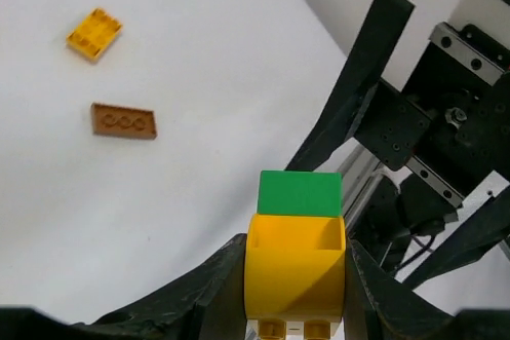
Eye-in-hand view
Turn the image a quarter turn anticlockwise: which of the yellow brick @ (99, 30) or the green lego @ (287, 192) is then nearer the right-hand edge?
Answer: the green lego
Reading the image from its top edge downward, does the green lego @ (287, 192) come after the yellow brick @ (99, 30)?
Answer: yes
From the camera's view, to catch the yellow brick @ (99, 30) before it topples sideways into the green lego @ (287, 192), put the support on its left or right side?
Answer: right
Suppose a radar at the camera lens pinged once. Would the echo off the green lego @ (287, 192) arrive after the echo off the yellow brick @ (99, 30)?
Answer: no
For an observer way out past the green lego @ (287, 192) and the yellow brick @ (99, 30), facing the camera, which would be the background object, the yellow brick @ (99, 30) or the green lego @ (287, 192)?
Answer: the green lego
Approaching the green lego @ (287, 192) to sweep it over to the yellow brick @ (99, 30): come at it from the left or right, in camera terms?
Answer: right
